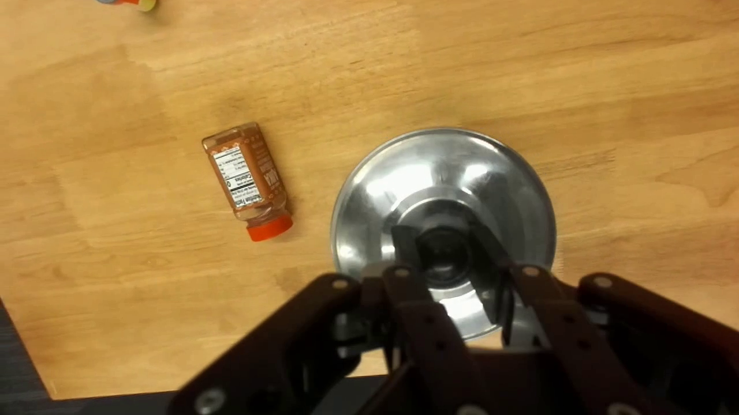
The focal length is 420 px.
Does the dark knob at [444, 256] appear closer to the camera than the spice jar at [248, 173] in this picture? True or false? True.
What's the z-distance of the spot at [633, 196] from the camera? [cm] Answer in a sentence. The distance between the lens and the spot at [633, 196] is 38.9 centimetres.
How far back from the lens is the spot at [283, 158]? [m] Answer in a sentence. The distance from the camera to the spot at [283, 158] is 0.419 metres.
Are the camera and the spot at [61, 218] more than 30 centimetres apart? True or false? True.
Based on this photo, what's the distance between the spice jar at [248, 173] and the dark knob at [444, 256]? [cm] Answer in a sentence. The direct distance between the spice jar at [248, 173] and the dark knob at [444, 256] works out to 26.2 centimetres.
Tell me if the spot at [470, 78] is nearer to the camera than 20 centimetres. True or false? False.
